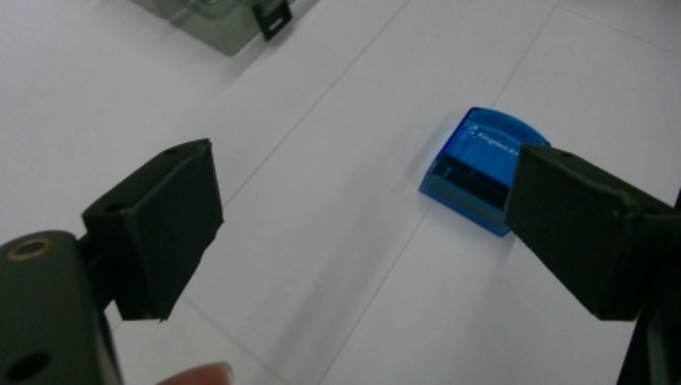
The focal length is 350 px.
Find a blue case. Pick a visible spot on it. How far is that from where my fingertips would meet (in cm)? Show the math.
Where the fingertips would meet: at (356, 177), depth ≈ 10.8 cm
Blue case: at (484, 170), depth ≈ 17.5 cm
Ahead = object depth - fingertip depth = 17.5 - 10.8 = 6.7 cm
Right of the fingertips ≈ 6.7 cm
Down from the fingertips ≈ -0.6 cm
Total distance = √(ahead² + right² + down²) = √(6.7² + 6.7² + (-0.6)²) = 9.5 cm
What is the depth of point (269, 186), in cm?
19.6
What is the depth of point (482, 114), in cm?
19.1
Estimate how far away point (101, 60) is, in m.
0.237
